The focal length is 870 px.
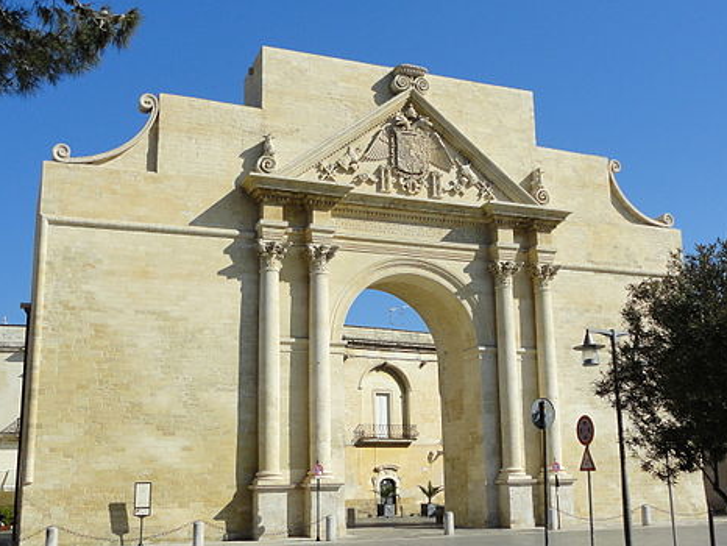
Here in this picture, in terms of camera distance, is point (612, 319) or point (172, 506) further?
point (612, 319)

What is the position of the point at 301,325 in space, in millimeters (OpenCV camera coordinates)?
(-1718, 1477, 24746)

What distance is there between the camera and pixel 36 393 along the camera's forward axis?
21.9m

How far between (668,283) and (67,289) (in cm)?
1653

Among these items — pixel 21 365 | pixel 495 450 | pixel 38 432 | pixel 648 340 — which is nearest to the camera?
pixel 648 340

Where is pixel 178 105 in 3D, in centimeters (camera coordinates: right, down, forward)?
(-518, -471, 2512)

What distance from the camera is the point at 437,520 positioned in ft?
97.2

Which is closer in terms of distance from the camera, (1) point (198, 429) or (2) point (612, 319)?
(1) point (198, 429)

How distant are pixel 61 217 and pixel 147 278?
2634 millimetres

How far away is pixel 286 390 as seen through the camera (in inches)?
952

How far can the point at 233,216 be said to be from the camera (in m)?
25.0

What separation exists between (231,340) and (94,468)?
475cm

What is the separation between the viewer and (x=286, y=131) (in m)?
26.2

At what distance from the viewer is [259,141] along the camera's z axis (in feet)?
84.7

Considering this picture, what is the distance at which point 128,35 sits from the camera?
9029 mm

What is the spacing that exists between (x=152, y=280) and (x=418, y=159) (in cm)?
887

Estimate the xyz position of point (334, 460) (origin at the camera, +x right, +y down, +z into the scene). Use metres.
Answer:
(-0.78, 5.19, 24.10)

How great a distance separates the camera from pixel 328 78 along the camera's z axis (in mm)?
27214

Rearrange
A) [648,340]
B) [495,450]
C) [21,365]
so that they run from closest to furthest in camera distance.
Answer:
1. [648,340]
2. [495,450]
3. [21,365]

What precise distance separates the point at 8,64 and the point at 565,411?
70.5 feet

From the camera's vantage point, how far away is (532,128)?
2966 centimetres

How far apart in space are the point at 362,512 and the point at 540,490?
1681 cm

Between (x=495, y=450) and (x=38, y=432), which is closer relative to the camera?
(x=38, y=432)
